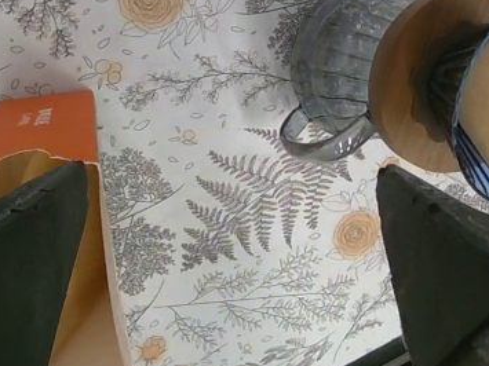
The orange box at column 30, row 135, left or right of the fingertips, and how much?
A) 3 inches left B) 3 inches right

A

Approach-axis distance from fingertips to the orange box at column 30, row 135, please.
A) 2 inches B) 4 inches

A

